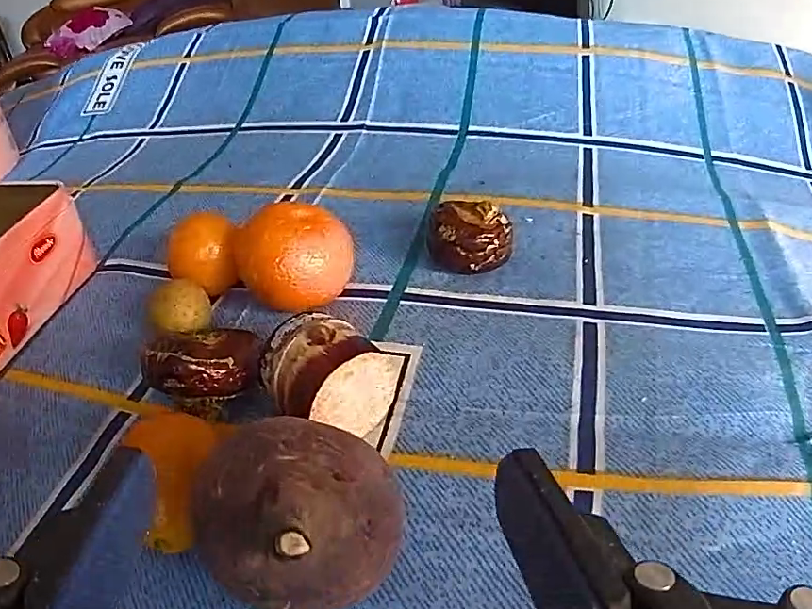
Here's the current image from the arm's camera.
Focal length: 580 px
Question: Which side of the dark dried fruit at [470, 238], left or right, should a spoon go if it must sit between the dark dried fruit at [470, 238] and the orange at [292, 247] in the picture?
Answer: Left.

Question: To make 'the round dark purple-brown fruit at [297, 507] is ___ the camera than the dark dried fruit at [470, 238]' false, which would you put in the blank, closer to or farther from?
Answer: Farther from.

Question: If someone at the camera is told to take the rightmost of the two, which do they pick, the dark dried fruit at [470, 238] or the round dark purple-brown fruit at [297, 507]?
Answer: The dark dried fruit.

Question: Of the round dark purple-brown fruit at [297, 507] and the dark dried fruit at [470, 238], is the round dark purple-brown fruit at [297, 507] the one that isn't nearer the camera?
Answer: No.

